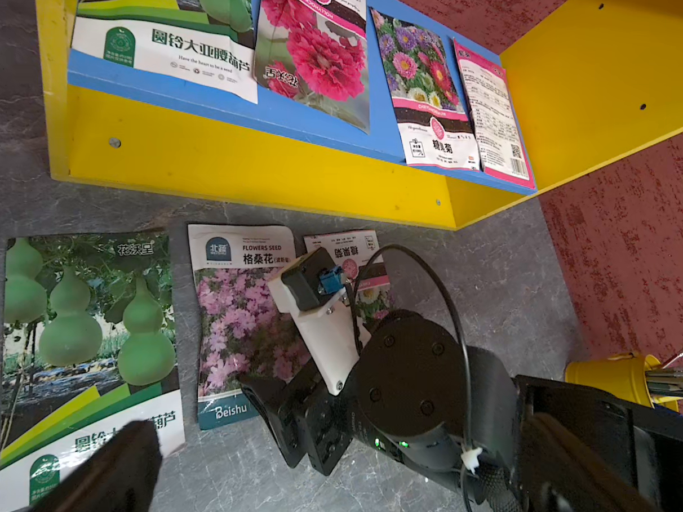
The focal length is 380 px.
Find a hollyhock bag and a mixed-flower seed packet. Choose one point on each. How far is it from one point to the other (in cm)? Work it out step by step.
Hollyhock bag: at (310, 65), depth ≈ 31.6 cm
Mixed-flower seed packet: at (430, 114), depth ≈ 39.5 cm
Difference in the image plane ≈ 12.0 cm
Depth difference = 39.5 − 31.6 = 7.9 cm
Straight-line distance = √(difference in the image plane² + depth difference²) = √(12.0² + 7.9²) = 14.4 cm
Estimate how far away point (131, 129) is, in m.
0.355
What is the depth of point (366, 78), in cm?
35.7
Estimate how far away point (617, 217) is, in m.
0.718
